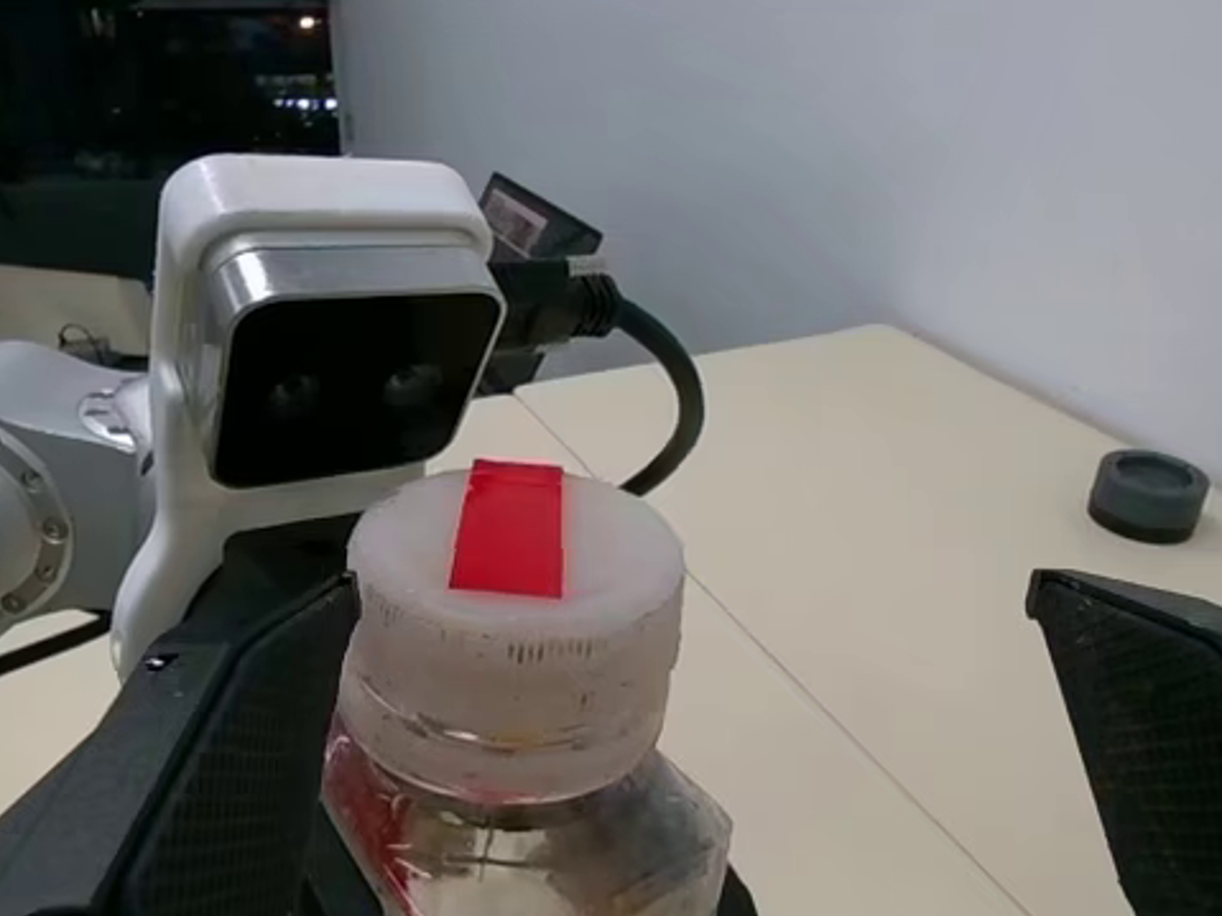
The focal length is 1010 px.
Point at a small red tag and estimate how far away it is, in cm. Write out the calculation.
Position in the image: (508, 544)
Endpoints: (460, 524), (559, 532)
Apparent size = √((559 − 460)² + (532 − 524)²) = 99 px
Physical size ≈ 1.2 cm
Distance = focal length × physical size / apparent size = 1010 × 1.2 / 99 = 12.2 cm
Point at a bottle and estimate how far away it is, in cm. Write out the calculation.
Position in the image: (542, 858)
Endpoints: (340, 828), (677, 769)
Apparent size = √((677 − 340)² + (828 − 769)²) = 342 px
Physical size ≈ 4.3 cm
Distance = focal length × physical size / apparent size = 1010 × 4.3 / 342 = 12.7 cm
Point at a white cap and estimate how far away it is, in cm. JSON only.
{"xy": [485, 697], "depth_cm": 10.9}
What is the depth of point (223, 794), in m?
0.068
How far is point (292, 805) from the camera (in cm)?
8.1
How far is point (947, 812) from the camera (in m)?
0.418
